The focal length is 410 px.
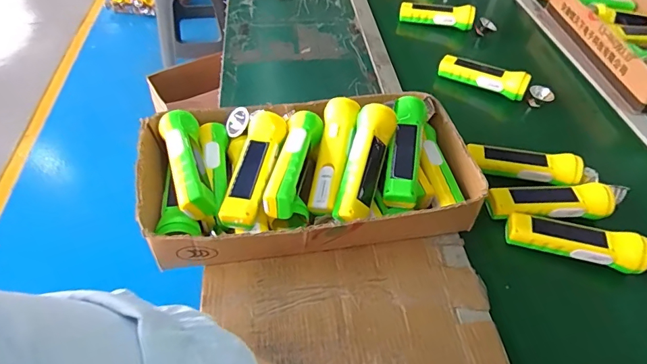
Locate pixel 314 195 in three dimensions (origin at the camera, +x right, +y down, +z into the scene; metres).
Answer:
(-0.012, 0.018, 0.523)

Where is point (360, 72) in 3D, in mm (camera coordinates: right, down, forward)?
(72, -211, 791)

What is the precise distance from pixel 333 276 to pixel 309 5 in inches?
28.06

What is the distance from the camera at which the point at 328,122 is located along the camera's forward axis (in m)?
0.564

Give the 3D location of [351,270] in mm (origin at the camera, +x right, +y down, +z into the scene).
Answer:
(35, 112, 517)

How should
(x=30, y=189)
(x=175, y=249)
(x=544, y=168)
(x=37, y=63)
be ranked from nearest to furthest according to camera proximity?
(x=175, y=249) → (x=544, y=168) → (x=30, y=189) → (x=37, y=63)

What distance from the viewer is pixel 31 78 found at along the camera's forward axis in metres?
1.913

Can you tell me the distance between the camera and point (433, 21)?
926mm

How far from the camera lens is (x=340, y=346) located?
0.456 meters

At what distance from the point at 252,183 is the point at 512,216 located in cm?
35.1

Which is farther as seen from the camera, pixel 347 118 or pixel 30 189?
pixel 30 189

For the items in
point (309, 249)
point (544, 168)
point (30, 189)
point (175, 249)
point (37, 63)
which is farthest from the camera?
point (37, 63)

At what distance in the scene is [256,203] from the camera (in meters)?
0.486

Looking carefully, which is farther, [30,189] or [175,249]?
[30,189]

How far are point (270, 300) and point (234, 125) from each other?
0.252 meters

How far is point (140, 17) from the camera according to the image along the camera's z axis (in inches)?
85.49

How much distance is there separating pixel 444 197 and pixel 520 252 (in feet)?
0.430

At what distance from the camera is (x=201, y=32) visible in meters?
2.061

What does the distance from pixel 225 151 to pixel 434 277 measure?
12.97 inches

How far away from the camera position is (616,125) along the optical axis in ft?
2.617

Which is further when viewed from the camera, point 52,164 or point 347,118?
point 52,164

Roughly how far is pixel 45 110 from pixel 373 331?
5.603 feet

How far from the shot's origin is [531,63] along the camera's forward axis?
1.022 metres
